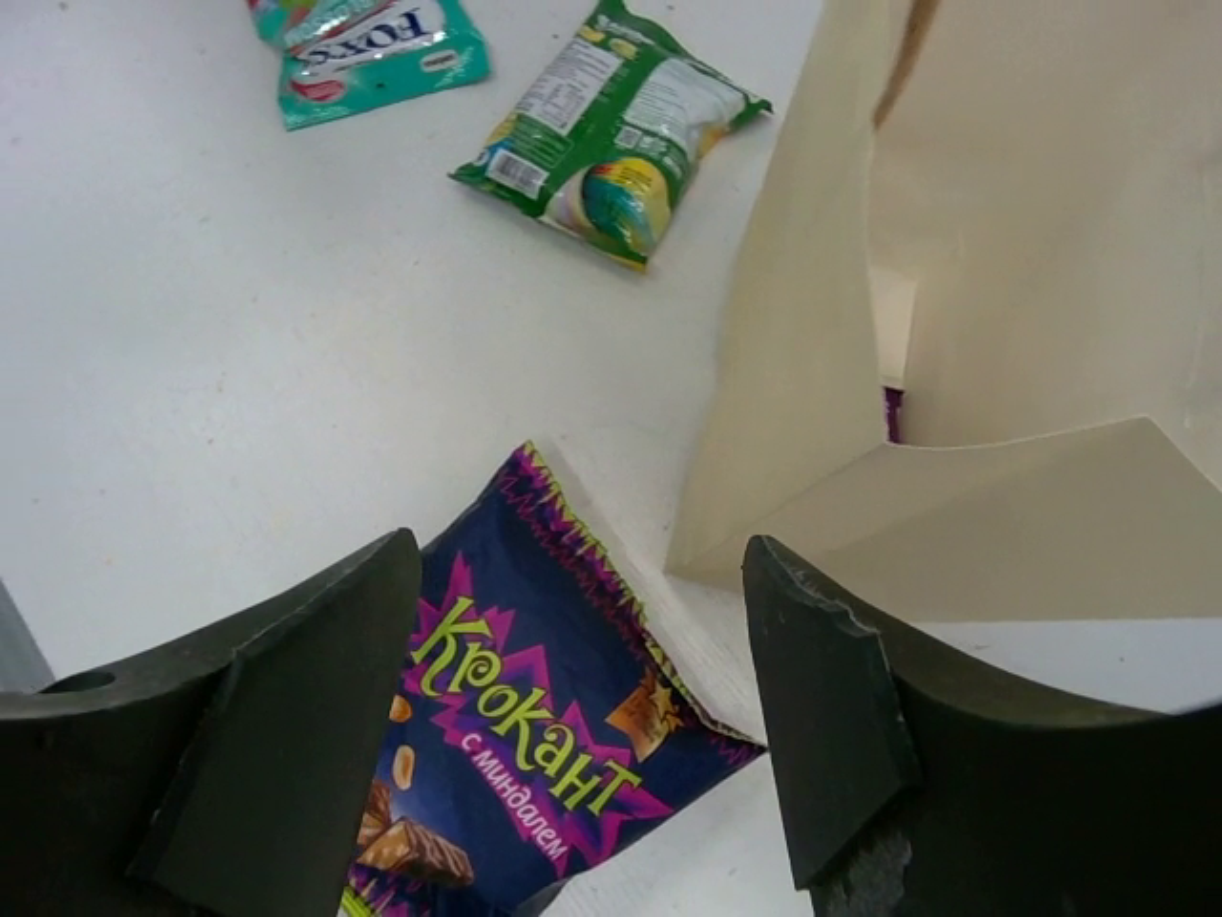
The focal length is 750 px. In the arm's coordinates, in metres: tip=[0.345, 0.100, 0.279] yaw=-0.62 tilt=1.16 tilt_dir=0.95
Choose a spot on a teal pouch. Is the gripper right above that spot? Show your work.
Teal pouch: pixel (358, 56)
Where the gripper would land: (594, 628)
Offset right in the picture: about -0.151 m
Offset up in the picture: about 0.342 m
Picture right, in the arm's axes = (cos(yaw), sin(yaw)) = (cos(-0.62), sin(-0.62)) = (0.814, -0.581)
Picture up, in the arm's axes = (-sin(yaw), cos(yaw)) = (0.581, 0.814)
Move = offset right * picture right + offset up * picture up = -0.151 * (0.814, -0.581) + 0.342 * (0.581, 0.814) = (0.076, 0.366) m
New position = tip + move = (0.345, 0.100) + (0.076, 0.366) = (0.421, 0.466) m
Distance to move = sqrt(0.076^2 + 0.366^2) = 0.374 m
Lined up (within 0.02 m)? 0.374 >= 0.02, so no
